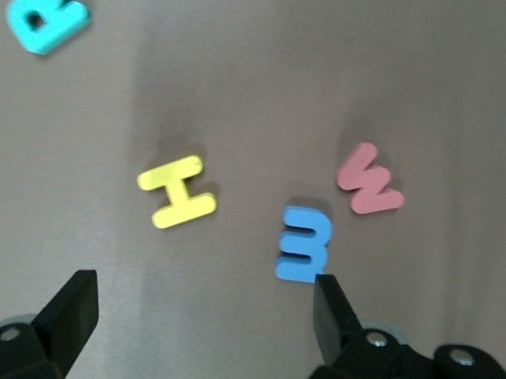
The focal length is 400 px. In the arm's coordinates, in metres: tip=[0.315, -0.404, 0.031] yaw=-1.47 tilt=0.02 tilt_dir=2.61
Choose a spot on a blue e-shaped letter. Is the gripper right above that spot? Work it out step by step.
Blue e-shaped letter: pixel (305, 242)
Going straight down, the gripper lands at: (211, 257)
Error right in the picture ≈ 0.047 m
Error up in the picture ≈ 0.009 m
Picture right, in the arm's axes = (cos(yaw), sin(yaw)) = (cos(-1.47), sin(-1.47)) = (0.101, -0.995)
Picture up, in the arm's axes = (-sin(yaw), cos(yaw)) = (0.995, 0.101)
Move = error right × picture right + error up × picture up = 0.047 × (0.101, -0.995) + 0.009 × (0.995, 0.101) = (0.014, -0.046) m
New position = tip + move = (0.315, -0.404) + (0.014, -0.046) = (0.329, -0.450) m
Length of the move = √(0.014² + (-0.046)²) = 0.048 m
Lined up (within 0.02 m)? 0.048 ≥ 0.02, so no
